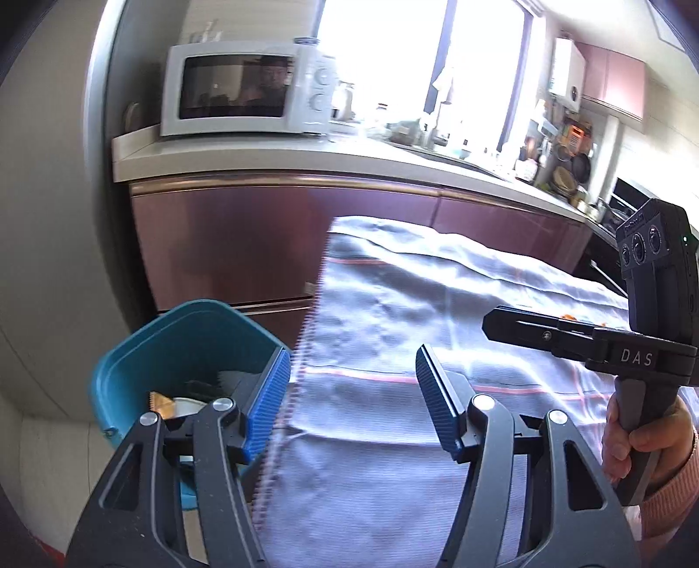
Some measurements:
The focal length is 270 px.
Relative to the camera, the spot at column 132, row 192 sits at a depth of 14.3 inches.
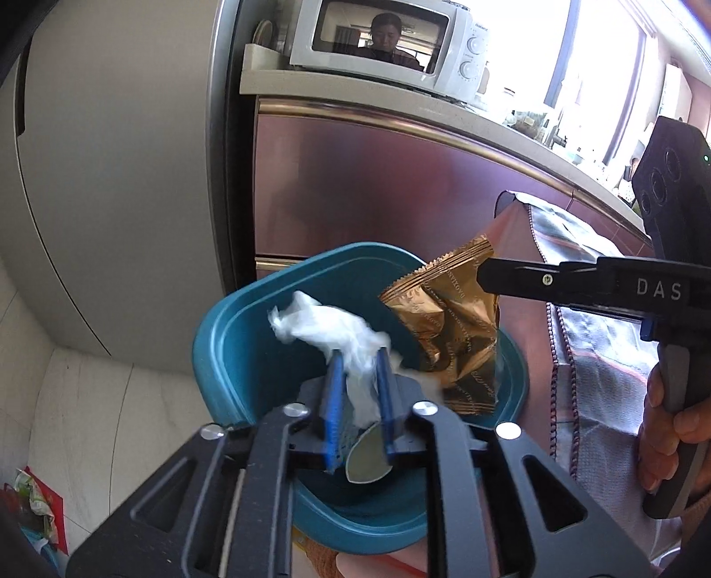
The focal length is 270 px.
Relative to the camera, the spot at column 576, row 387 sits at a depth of 4.2 inches.
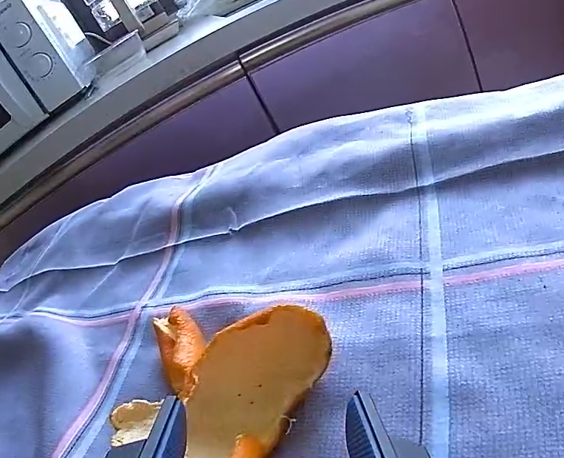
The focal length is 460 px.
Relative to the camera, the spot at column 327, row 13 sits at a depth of 23.5 inches.
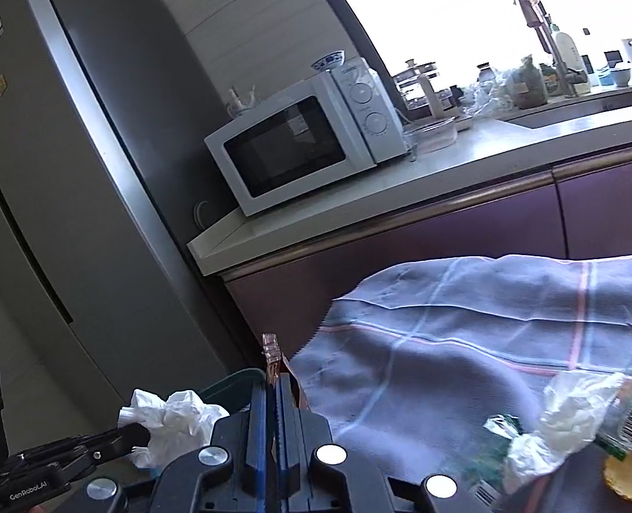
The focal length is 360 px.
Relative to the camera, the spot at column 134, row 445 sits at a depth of 7.2 inches.
